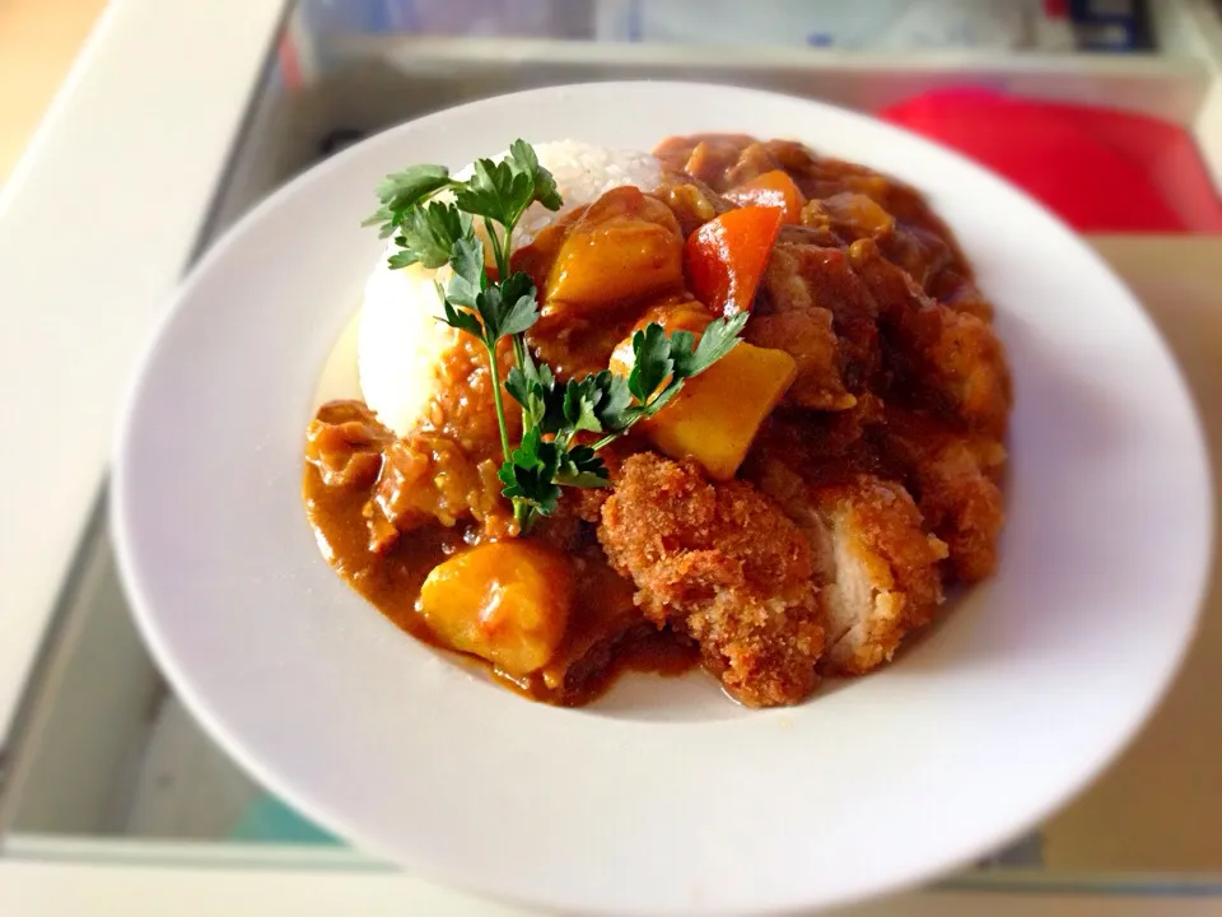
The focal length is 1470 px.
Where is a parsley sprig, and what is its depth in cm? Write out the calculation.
Pixel: (517, 312)
Opposite edges: (421, 167), (605, 484)
Size in pixels = sqrt((605 - 421)^2 + (484 - 167)^2) = 367 px
True size ≈ 8.6 cm
Distance from the camera = focal length * true size / size in pixels = 1470 * 8.6 / 367 = 34.4 cm
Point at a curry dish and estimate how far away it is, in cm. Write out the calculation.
Pixel: (722, 466)
Opposite edges: (355, 589), (987, 319)
Size in pixels = sqrt((987 - 355)^2 + (589 - 319)^2) = 687 px
True size ≈ 17.2 cm
Distance from the camera = focal length * true size / size in pixels = 1470 * 17.2 / 687 = 36.8 cm
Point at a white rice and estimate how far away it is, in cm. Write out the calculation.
Pixel: (418, 303)
Opposite edges: (362, 382), (637, 150)
Size in pixels = sqrt((637 - 362)^2 + (382 - 150)^2) = 360 px
True size ≈ 10.1 cm
Distance from the camera = focal length * true size / size in pixels = 1470 * 10.1 / 360 = 41.2 cm
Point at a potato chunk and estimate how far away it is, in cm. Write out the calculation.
Pixel: (723, 409)
Opposite edges: (670, 456), (786, 353)
Size in pixels = sqrt((786 - 670)^2 + (456 - 353)^2) = 155 px
True size ≈ 3.7 cm
Distance from the camera = focal length * true size / size in pixels = 1470 * 3.7 / 155 = 35.1 cm
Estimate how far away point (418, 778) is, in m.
0.321
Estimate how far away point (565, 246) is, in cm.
37.4
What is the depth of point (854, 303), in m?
0.392
